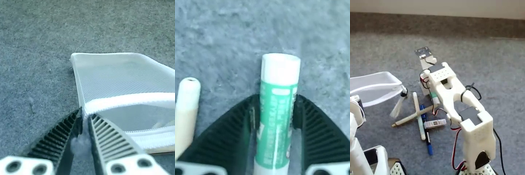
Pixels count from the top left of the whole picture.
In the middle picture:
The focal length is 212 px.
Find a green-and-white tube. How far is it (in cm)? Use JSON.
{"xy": [276, 109], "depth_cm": 10.8}
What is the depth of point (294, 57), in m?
0.112
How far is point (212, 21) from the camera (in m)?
0.116
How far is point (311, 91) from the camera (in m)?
0.124
